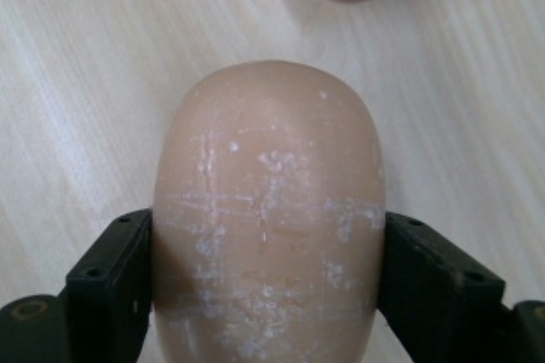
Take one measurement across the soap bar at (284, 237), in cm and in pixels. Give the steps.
True size ≈ 5.0 cm
Endpoints: (153, 234), (382, 240)
Size in the image = √((382 − 153)² + (240 − 234)²) = 229 px
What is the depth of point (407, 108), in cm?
14.5
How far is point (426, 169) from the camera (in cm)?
14.6
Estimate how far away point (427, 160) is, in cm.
14.6
